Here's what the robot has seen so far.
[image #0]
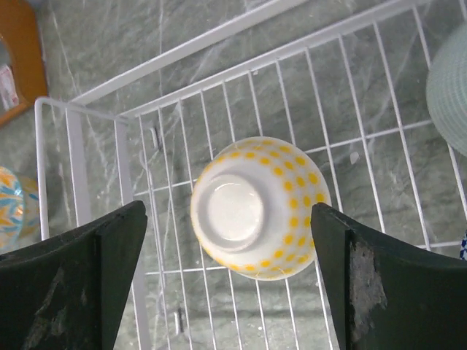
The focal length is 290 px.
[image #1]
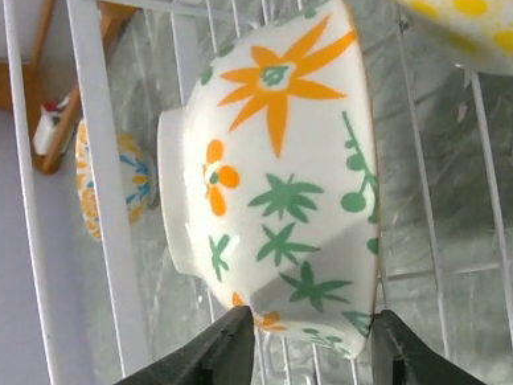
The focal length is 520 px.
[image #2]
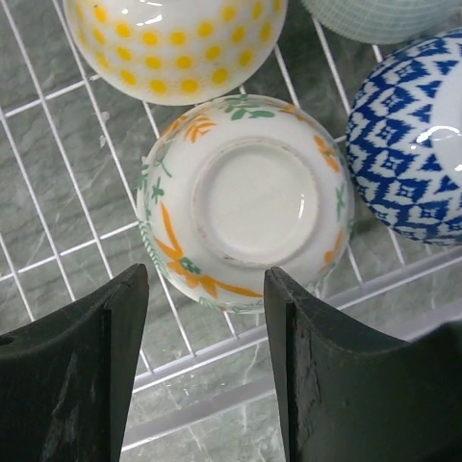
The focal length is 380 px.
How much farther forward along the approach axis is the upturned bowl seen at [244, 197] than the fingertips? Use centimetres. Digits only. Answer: 3
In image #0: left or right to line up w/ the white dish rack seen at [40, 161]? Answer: left
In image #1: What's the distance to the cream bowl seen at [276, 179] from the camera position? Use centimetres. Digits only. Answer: 13
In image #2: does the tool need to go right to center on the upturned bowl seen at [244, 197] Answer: yes
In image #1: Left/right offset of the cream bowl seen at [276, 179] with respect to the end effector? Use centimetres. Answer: left by 1
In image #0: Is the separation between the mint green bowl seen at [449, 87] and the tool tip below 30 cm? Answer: yes
